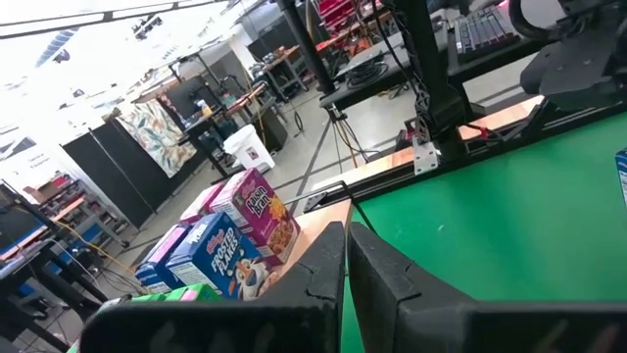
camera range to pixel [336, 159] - 3.217m
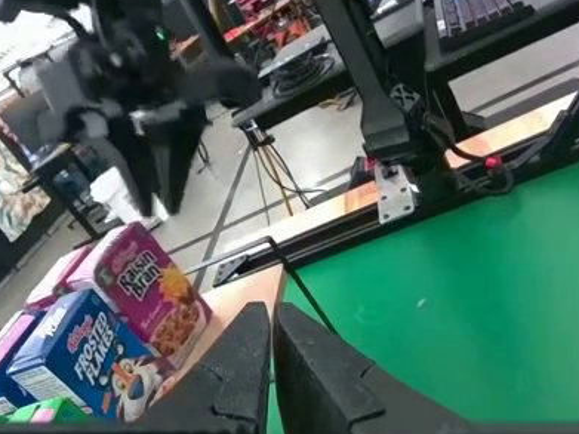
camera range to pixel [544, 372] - 0.421m
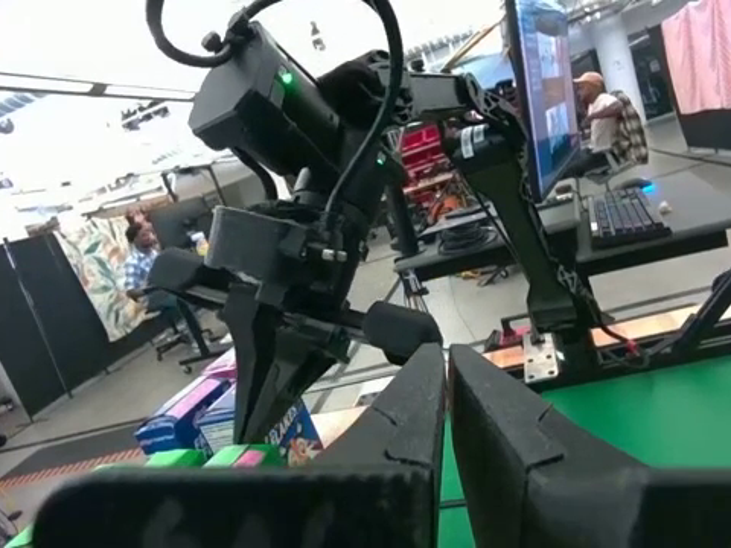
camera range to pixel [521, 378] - 0.759m
